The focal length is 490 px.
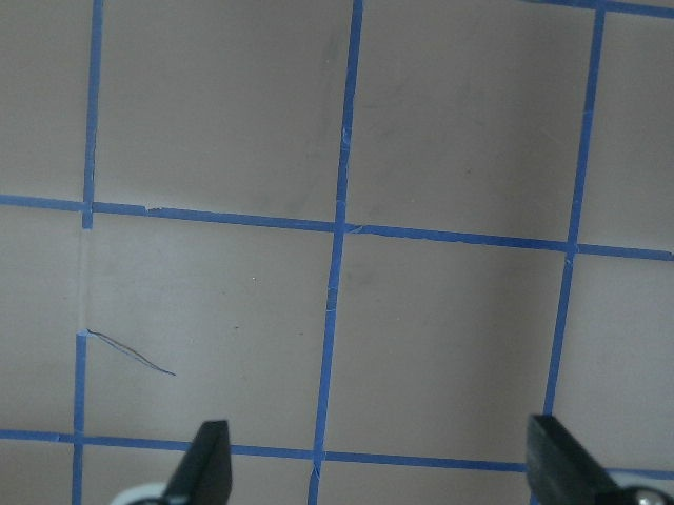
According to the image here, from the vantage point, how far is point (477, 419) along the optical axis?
1.688 feet

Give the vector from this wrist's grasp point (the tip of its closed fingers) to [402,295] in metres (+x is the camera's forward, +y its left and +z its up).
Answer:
(0.337, -0.053, 0.014)

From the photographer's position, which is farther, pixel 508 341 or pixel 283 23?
pixel 508 341

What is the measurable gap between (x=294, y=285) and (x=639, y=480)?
431 mm

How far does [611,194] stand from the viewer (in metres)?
0.494

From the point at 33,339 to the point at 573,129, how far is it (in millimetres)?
577

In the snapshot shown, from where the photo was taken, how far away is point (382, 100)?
47.6 cm

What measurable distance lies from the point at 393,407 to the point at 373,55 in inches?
13.95

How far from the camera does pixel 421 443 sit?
1.690 feet

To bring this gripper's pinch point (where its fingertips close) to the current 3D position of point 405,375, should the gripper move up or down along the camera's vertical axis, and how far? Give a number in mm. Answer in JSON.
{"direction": "down", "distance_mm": 69}

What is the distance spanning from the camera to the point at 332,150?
479 millimetres

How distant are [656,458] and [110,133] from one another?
2.166 feet

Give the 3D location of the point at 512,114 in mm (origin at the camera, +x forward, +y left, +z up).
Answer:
(482, -170, 136)

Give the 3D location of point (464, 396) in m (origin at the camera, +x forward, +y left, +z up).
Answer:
(0.511, -0.131, -0.150)

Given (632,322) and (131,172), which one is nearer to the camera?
(131,172)

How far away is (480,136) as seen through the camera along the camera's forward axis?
48.3 centimetres

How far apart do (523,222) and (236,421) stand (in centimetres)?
35.7

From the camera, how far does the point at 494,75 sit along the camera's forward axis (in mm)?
477

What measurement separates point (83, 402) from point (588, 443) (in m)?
0.529

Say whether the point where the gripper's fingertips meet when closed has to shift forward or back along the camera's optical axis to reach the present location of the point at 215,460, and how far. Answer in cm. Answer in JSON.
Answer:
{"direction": "back", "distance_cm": 3.1}

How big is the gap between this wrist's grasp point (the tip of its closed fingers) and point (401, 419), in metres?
0.374

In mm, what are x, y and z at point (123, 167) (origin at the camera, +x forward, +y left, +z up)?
(473, 208, 82)

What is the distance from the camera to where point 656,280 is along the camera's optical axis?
50.6cm

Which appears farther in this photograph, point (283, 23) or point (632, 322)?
point (632, 322)

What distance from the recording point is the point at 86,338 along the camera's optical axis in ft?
1.606
